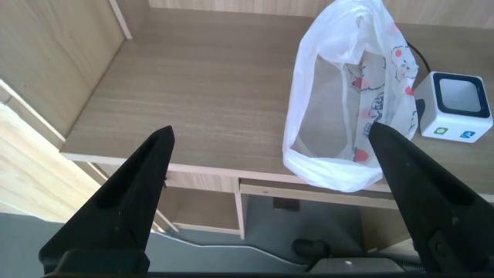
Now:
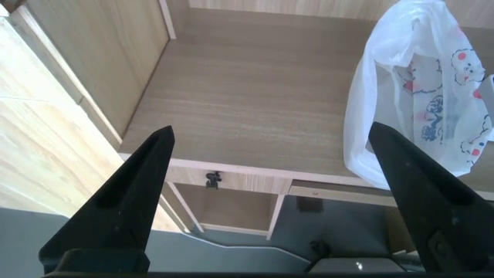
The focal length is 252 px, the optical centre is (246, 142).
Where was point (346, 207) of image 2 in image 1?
[323, 205]
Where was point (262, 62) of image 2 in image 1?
[214, 62]
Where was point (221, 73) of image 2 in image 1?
[172, 73]
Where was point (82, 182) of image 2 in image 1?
[40, 182]
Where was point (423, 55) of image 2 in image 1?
[372, 52]
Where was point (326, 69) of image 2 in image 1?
[278, 68]
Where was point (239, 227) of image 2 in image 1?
[212, 226]
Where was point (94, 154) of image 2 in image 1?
[40, 153]
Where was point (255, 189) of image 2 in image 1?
[207, 188]
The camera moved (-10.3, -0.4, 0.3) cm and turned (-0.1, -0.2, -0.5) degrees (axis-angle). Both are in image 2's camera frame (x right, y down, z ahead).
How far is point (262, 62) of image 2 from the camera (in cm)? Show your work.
Match in image 1: (214, 62)
Lens distortion: small
With the camera's turn undone = (214, 62) rotated by (0.1, 0.2, 0.5) degrees = (216, 61)
Disparity in x = 216 - 262 = -46 px
Pixels from centre = 216 - 246 = -30 px
Depth = (focal length * move right - pixels from centre * move ahead) / disparity = (252 * (-10.3) - (-30) * 0.3) / (-46) = (-2595.6 - (-9)) / (-46) = -2586.6 / (-46) = 56.2 cm
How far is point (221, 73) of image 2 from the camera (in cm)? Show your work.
Match in image 1: (172, 73)
Lens distortion: small
With the camera's turn undone = (172, 73) rotated by (0.1, 0.2, 0.5) degrees = (174, 72)
Disparity in x = 174 - 221 = -47 px
Pixels from centre = 174 - 246 = -72 px
Depth = (focal length * move right - pixels from centre * move ahead) / disparity = (252 * (-10.3) - (-72) * 0.3) / (-47) = (-2595.6 - (-21.6)) / (-47) = -2574 / (-47) = 54.8 cm
